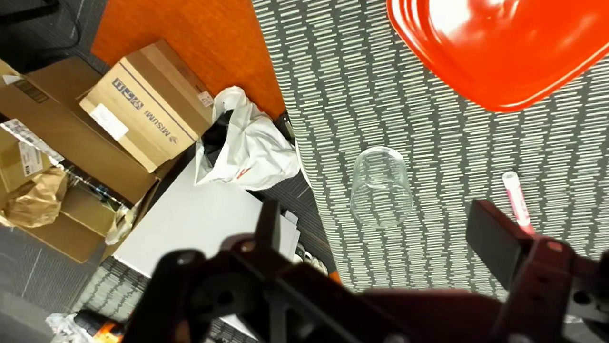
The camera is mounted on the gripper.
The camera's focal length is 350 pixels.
(1) closest to cam between the spot at pixel (486,25) and the white plastic bag near (252,147)?
Solution: From the camera's viewpoint, the closer of the spot at pixel (486,25) and the white plastic bag near (252,147) is the spot at pixel (486,25).
(2) Tell me the distance from the viewpoint to the spot at pixel (118,24). (in cm)
Solution: The range from the camera to the spot at pixel (118,24) is 104.4 cm.
(3) Is it more than 30 cm from the camera to the spot at pixel (480,55)? Yes or no?
Solution: yes
(4) Tell me the distance between the camera and the spot at pixel (446,194). (in cm)
Solution: The spot at pixel (446,194) is at a depth of 53.5 cm.
(5) Tell me how far into the scene the spot at pixel (18,190) sits, measured from the camera. (in cm)
Solution: The depth of the spot at pixel (18,190) is 104.8 cm.
